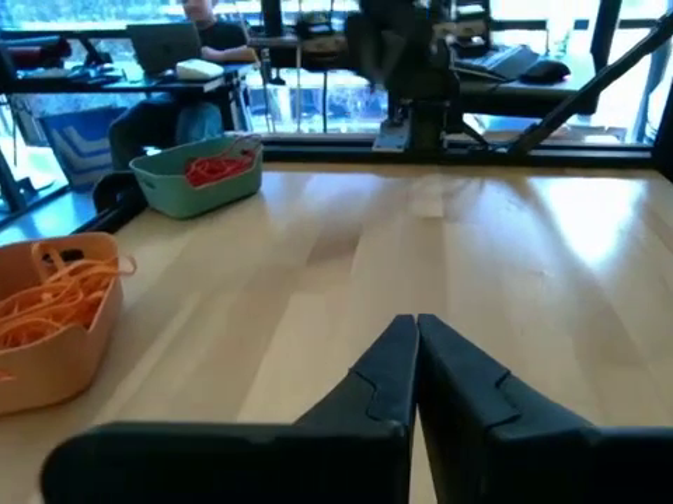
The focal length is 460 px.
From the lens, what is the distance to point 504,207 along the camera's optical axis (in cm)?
54.2

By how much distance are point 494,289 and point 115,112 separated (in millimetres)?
2810

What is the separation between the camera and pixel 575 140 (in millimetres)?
692

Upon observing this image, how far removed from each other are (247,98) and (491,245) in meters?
2.01

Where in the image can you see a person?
(195,14)

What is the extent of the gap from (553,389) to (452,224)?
0.820 feet

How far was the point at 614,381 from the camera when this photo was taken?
29.4 cm

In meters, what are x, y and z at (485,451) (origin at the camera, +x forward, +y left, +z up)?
(0.057, -0.019, -0.026)

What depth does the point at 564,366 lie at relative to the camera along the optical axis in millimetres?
310

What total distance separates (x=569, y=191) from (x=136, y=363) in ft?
1.75

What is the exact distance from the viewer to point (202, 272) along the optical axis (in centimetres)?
45.2

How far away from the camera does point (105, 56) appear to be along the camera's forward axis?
2.27 meters

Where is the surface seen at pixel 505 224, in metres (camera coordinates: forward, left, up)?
(0.502, -0.192, 0.031)

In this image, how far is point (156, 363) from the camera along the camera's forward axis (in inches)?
13.55

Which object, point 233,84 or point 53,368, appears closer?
point 53,368

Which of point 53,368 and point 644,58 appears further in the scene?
point 644,58

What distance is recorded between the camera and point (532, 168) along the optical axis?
2.133ft
